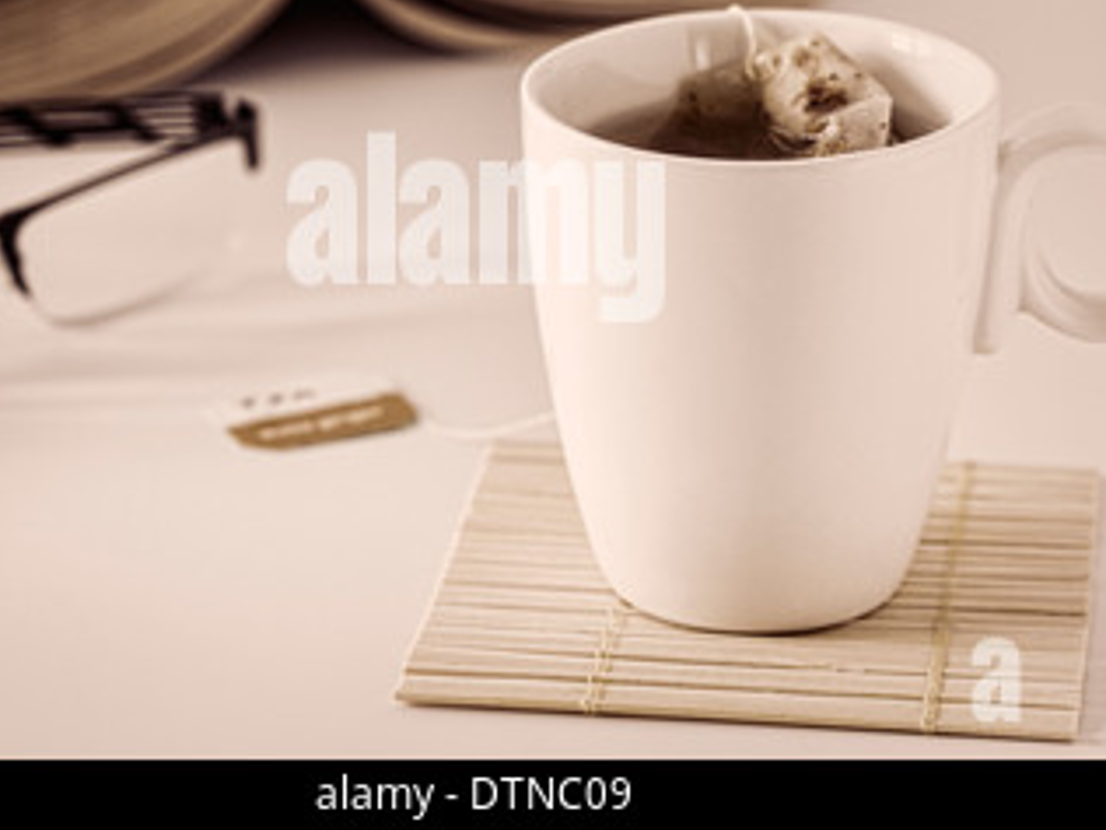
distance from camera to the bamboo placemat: 78.9 cm
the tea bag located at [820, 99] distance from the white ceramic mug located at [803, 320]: 4.2 cm
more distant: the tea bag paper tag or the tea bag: the tea bag paper tag
